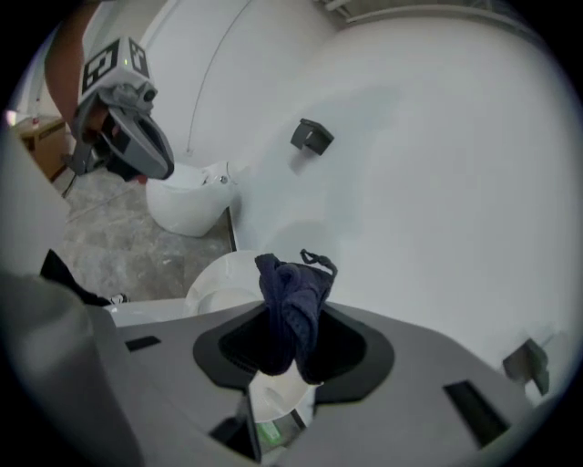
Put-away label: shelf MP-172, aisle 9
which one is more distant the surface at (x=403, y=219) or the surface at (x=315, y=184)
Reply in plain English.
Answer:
The surface at (x=315, y=184) is the farther one.
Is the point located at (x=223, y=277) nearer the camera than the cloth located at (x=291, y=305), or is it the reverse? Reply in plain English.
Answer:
It looks like the cloth is nearer.
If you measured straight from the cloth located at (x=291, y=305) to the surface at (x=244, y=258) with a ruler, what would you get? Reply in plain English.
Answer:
Close to 0.198 metres.
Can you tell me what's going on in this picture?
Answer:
A gripper holds a dark blue piece of fabric in a white-walled room with white rounded fixtures, while a hand holds another gripper device off to the left.
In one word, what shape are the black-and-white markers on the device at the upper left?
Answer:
Square
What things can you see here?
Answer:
Grippers, dark fabric, white fixtures, wall-mounted black boxes, a hand
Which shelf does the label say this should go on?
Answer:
It should go on shelf MP-172.
